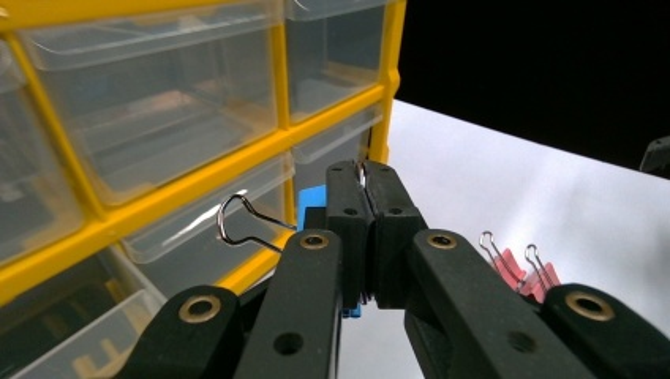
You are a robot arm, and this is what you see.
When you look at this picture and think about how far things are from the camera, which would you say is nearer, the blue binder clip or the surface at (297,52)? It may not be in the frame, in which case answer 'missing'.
blue binder clip
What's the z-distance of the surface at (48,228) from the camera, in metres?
0.145
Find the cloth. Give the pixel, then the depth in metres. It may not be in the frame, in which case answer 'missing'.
missing
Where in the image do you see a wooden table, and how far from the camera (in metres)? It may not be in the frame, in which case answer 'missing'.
missing
